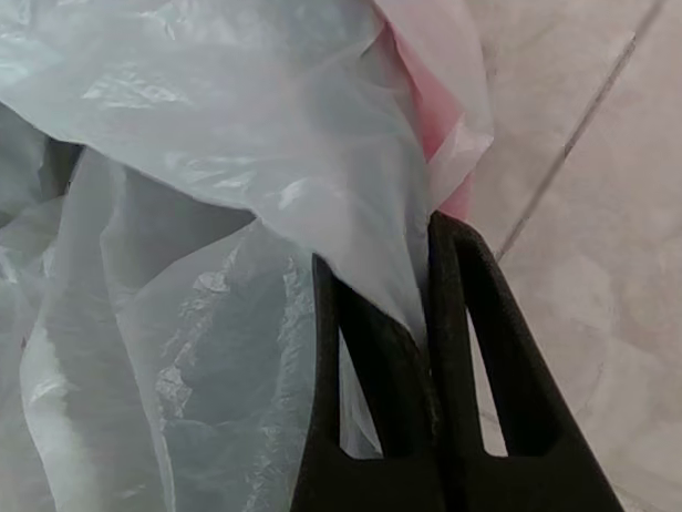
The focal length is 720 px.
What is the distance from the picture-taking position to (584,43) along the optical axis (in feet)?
1.018

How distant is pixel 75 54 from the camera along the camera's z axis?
0.137m

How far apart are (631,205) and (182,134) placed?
25.9cm

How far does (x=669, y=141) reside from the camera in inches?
12.49

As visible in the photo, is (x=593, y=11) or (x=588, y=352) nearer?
(x=593, y=11)

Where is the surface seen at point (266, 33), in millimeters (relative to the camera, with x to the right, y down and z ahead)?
(-13, -40, 128)

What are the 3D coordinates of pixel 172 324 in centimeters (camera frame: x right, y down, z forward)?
(-3.5, 1.4, 15.1)

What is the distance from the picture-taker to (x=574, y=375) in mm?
365

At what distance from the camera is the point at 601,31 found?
12.08 inches

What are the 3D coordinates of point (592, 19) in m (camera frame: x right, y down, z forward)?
(0.109, -0.102, 0.306)

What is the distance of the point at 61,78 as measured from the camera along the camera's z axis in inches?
5.45

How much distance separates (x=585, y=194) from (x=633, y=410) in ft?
0.390

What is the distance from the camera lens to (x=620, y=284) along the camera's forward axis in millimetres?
345

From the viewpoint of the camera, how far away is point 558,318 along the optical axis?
0.358 metres

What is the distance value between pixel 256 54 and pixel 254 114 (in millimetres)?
11

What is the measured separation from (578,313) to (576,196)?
0.198ft

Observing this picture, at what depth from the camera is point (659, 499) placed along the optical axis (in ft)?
1.236

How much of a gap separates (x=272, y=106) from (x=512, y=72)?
0.223 m

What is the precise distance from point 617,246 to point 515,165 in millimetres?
63
